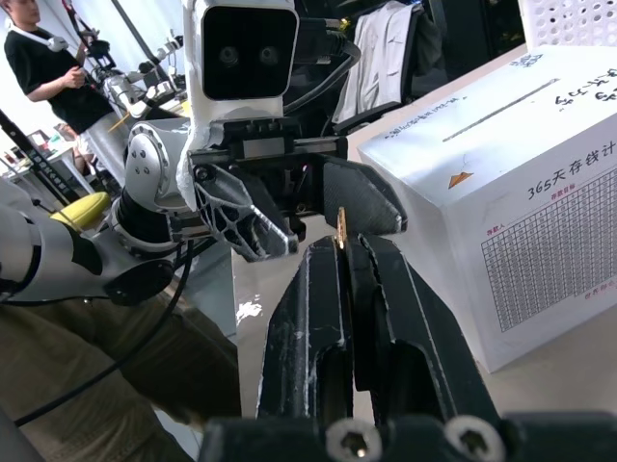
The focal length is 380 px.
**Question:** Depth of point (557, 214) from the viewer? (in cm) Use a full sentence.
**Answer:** Point (557, 214) is at a depth of 20.0 centimeters.

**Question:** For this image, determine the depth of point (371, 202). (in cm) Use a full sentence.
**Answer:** The z-distance from the camera to point (371, 202) is 14.2 centimeters.

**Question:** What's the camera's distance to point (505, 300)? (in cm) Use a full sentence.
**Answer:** The distance from the camera to point (505, 300) is 22.0 centimeters.

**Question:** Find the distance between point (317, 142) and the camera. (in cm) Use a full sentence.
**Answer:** Point (317, 142) sits 18.9 centimeters from the camera.

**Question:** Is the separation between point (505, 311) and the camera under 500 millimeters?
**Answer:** Yes.

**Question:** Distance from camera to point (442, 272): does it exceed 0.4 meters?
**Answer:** No.

